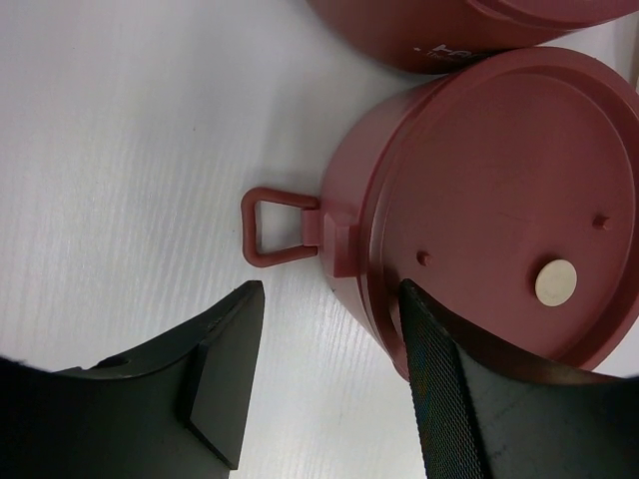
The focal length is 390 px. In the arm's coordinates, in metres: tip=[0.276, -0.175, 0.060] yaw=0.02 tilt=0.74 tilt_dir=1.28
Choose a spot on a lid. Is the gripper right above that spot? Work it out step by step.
Lid: at (502, 202)
Spot straight below the gripper: (302, 261)
Offset right in the image ≈ 0.071 m
Offset up in the image ≈ 0.033 m
Image right, in the arm's axes = (cos(yaw), sin(yaw)) = (cos(0.02), sin(0.02)) = (1.000, 0.020)
Image up, in the arm's axes = (-sin(yaw), cos(yaw)) = (-0.020, 1.000)
Move = offset right · image right + offset up · image up = 0.071 · (1.000, 0.020) + 0.033 · (-0.020, 1.000) = (0.070, 0.034) m
Goal = tip + move = (0.276, -0.175) + (0.070, 0.034) = (0.346, -0.141) m
Distance to move = √(0.070² + 0.034²) = 0.078 m
Lined up (within 0.02 m)? 0.078 ≥ 0.02, so no
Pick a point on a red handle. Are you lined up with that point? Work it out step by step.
Red handle: at (263, 259)
Spot straight below the gripper: (302, 261)
Offset right in the image ≈ -0.019 m
Offset up in the image ≈ 0.002 m
Image right, in the arm's axes = (cos(yaw), sin(yaw)) = (cos(0.02), sin(0.02)) = (1.000, 0.020)
Image up, in the arm's axes = (-sin(yaw), cos(yaw)) = (-0.020, 1.000)
Move = offset right · image right + offset up · image up = -0.019 · (1.000, 0.020) + 0.002 · (-0.020, 1.000) = (-0.019, 0.002) m
Goal = tip + move = (0.276, -0.175) + (-0.019, 0.002) = (0.257, -0.173) m
Distance to move = √((-0.019)² + 0.002²) = 0.019 m
Lined up (within 0.02 m)? 0.019 < 0.02, so yes
